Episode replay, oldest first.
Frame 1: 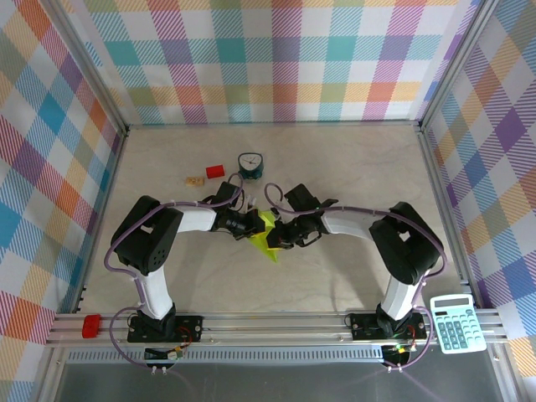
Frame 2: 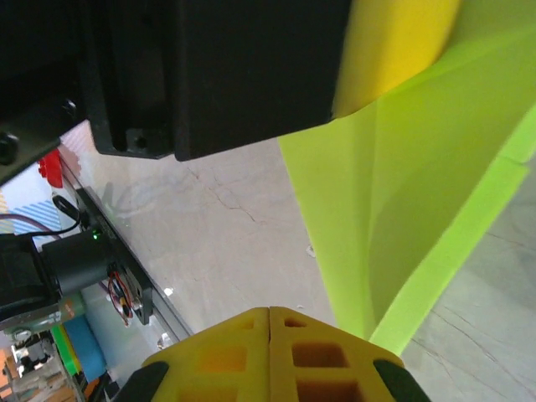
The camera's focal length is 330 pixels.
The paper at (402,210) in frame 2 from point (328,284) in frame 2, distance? It comes to 0.051 m.
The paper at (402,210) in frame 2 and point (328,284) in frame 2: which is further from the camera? Farther: point (328,284) in frame 2
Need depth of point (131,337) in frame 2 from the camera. It's 0.464 m away.
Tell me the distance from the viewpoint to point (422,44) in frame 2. Its depth is about 0.069 m.
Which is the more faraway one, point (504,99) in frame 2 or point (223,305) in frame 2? Probably point (223,305) in frame 2.
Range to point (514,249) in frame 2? Maybe 0.084 m.
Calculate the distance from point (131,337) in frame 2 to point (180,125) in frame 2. That's roughly 0.478 m.
